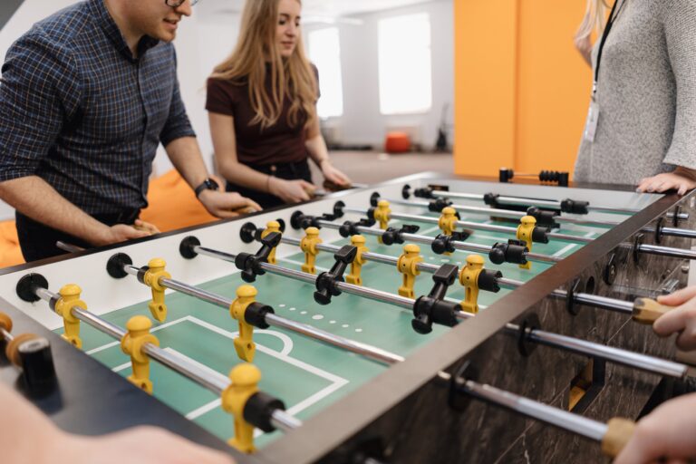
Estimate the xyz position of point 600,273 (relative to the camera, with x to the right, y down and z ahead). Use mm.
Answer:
(492, 80, 1062)

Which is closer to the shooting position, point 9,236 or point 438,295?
point 438,295

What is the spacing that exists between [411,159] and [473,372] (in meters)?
10.1

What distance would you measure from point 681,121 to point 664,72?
0.19 m

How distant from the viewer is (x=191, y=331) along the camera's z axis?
1.13 metres

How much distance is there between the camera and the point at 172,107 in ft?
6.86

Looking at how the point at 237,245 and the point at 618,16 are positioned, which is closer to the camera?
the point at 237,245

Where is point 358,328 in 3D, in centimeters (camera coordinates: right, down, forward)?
(2, 20, 113)

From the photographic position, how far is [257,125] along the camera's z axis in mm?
2404

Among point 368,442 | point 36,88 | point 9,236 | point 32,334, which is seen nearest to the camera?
point 368,442

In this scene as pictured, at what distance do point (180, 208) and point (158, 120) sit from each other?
168 cm

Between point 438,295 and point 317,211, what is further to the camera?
point 317,211

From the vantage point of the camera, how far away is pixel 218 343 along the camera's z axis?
3.54 ft

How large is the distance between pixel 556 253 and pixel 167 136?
1492 mm

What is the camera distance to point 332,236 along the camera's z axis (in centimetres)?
178

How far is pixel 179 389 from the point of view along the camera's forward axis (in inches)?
35.9

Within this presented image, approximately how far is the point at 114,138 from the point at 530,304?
146 cm

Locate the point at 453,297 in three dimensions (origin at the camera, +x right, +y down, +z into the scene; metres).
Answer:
(0.25, 0.16, 1.29)

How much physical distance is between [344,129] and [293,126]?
36.6 feet

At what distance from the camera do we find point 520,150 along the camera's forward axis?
15.5 ft

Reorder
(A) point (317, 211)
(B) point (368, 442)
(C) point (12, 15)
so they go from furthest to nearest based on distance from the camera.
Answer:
1. (C) point (12, 15)
2. (A) point (317, 211)
3. (B) point (368, 442)

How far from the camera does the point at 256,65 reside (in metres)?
2.36

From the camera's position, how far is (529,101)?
458 cm
